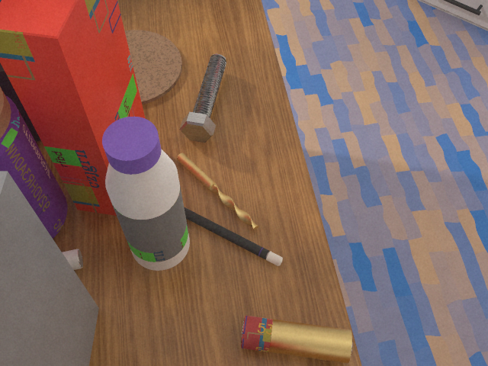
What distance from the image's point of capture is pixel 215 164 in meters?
0.43

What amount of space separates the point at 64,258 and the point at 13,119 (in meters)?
0.09

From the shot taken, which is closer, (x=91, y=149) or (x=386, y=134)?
(x=91, y=149)

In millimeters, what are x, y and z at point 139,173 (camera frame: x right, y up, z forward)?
(-57, 5, 288)

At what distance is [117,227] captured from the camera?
397 millimetres

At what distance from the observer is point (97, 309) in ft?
1.18

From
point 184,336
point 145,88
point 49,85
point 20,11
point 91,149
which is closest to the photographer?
point 20,11

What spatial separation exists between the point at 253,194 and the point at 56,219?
0.15 meters

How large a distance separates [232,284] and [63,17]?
20.8 cm

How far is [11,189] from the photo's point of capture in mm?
224

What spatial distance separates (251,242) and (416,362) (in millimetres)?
708

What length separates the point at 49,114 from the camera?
0.30 metres

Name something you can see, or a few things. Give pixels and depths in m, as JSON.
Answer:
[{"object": "bottle", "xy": [146, 194], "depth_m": 0.298}, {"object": "pen", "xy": [233, 237], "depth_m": 0.386}]

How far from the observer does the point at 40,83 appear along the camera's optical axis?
11.13 inches

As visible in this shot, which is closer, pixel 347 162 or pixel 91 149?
pixel 91 149

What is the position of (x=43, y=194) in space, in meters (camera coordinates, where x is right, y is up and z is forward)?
(-0.135, -0.007, 0.352)

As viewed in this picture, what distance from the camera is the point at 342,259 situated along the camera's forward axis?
1.06 meters

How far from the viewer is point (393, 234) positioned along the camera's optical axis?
1.09 m
